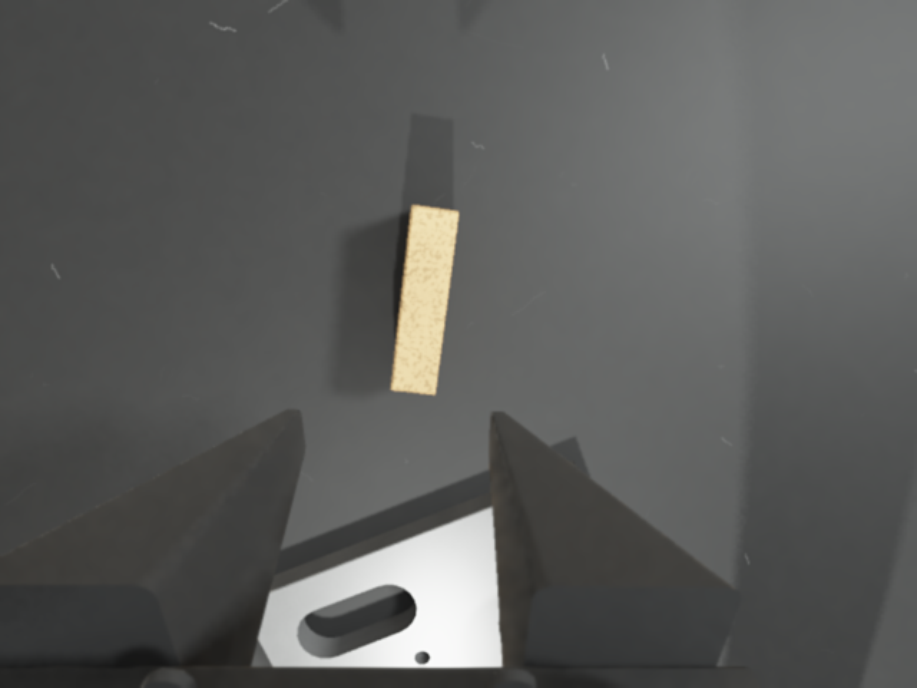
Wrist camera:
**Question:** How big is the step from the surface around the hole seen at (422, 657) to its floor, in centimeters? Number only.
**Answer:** 0.5

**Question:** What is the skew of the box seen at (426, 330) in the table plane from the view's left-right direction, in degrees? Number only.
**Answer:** 82

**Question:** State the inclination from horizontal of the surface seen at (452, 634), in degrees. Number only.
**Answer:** 0

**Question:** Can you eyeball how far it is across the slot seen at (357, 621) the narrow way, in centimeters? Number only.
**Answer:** 2.5

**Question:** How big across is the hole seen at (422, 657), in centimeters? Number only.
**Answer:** 0.8

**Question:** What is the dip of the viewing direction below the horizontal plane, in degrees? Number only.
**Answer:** 78

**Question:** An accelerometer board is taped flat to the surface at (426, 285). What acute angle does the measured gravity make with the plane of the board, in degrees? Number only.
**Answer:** 90

